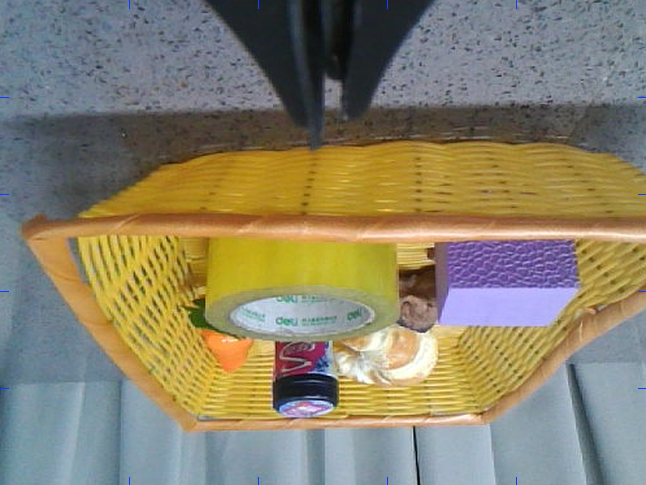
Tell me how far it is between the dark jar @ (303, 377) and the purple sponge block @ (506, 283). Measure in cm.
19.7cm
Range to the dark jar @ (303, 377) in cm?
44.9cm
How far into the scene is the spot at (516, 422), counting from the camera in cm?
74.0cm
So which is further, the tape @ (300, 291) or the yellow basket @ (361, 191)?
the tape
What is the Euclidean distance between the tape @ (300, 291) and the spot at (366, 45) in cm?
24.1cm
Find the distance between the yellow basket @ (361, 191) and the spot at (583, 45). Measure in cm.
10.2cm
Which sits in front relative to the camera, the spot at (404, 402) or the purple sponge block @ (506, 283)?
the purple sponge block @ (506, 283)
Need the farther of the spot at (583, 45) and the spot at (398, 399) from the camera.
the spot at (398, 399)
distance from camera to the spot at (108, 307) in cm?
32.9cm
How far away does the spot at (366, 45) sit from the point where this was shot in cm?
8.6cm
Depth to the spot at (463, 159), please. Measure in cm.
28.5cm
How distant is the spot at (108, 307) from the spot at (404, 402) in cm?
32.7cm
